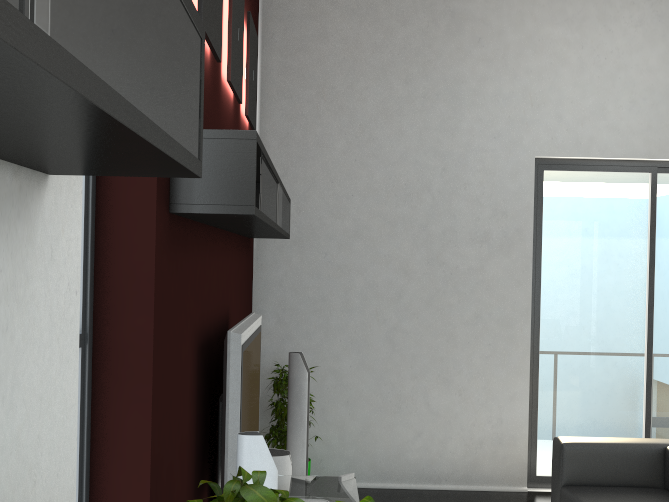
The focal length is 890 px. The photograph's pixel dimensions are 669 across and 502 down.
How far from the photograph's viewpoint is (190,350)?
375cm

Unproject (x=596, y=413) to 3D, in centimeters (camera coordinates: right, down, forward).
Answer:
(214, 133, 728)

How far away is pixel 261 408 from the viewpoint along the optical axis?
281 inches

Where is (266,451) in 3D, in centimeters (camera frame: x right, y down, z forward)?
(-25, 75, 329)

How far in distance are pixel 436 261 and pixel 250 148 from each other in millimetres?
4191

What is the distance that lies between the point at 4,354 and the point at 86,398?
137cm

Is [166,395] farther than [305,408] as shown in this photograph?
No

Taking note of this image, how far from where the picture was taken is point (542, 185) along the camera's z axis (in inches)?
287

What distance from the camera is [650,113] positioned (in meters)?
7.21

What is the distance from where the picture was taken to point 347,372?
23.5 feet

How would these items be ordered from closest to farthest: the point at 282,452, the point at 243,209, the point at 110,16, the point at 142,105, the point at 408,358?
the point at 110,16
the point at 142,105
the point at 243,209
the point at 282,452
the point at 408,358

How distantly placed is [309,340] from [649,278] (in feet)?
9.25

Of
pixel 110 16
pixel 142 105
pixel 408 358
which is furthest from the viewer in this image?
pixel 408 358

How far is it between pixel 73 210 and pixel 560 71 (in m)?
5.94

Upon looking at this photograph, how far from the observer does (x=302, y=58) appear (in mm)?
7174

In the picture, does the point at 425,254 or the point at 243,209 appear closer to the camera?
the point at 243,209

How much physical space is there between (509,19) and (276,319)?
10.0ft

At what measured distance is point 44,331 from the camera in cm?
174

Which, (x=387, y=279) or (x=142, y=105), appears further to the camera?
(x=387, y=279)

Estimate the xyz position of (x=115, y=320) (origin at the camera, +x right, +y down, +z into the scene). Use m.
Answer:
(-0.72, 0.23, 2.90)

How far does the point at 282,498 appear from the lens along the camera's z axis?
131cm

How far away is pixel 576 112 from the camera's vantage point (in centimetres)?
720

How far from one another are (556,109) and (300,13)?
2.20 metres
